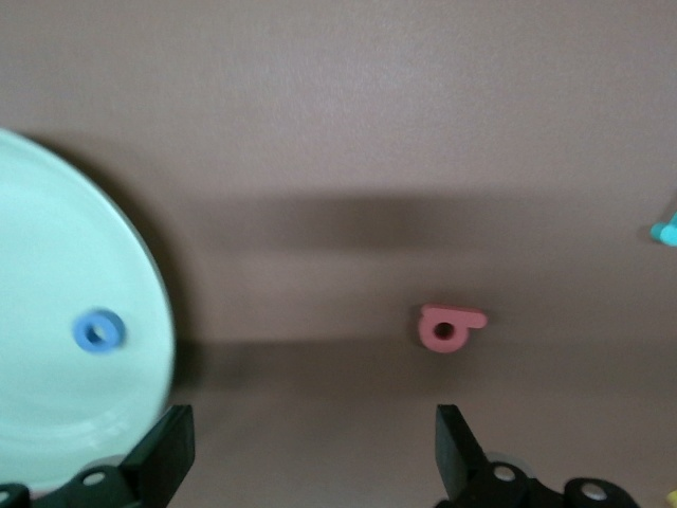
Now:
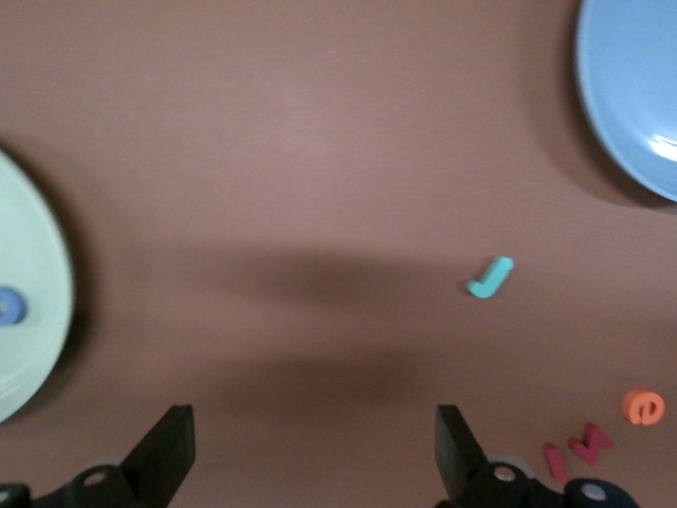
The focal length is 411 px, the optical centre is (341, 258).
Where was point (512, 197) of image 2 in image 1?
out of view
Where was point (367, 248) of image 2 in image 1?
[512, 200]
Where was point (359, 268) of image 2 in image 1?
[503, 228]
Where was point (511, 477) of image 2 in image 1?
on the gripper
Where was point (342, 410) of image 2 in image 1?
[496, 401]
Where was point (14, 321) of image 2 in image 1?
[114, 347]
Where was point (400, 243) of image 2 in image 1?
[556, 188]
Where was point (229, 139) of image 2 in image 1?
[318, 88]
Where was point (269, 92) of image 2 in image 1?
[361, 14]
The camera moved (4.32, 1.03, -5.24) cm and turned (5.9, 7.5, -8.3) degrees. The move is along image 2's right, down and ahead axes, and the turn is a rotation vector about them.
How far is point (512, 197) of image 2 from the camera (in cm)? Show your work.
Same point in image 1: out of view, so can't triangulate
Depth by eye ≈ 27.0 cm
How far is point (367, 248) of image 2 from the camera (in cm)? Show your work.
Same point in image 1: (512, 200)
Lens distortion: small
With the camera's turn undone = (512, 200) rotated by (-5.9, -7.5, 8.3) degrees = (454, 264)
Parallax in x = 454 - 367 = 87 px
Pixels from centre = 454 - 341 = 113 px
Depth = (focal length × move right - pixels from centre × move ahead) / parallax = (411 × 4.32 - 113 × (-5.24)) / 87 = (1775.52 - (-592.12)) / 87 = 2367.64 / 87 = 27.2 cm
